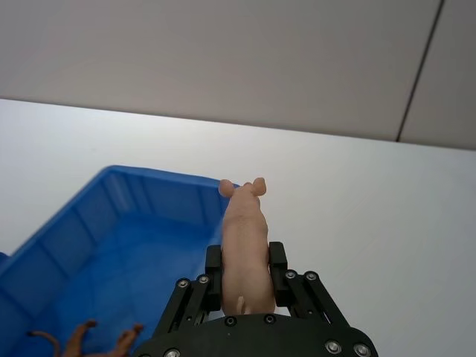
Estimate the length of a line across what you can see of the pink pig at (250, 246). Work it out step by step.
Physical span ~ 2.5 cm
Edges: (222, 248), (267, 245)
Span in the image = sqrt((267 - 222)**2 + (248 - 245)**2) = 45 px
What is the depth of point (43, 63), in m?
0.624
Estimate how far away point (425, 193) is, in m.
0.384
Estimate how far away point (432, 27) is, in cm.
37.7
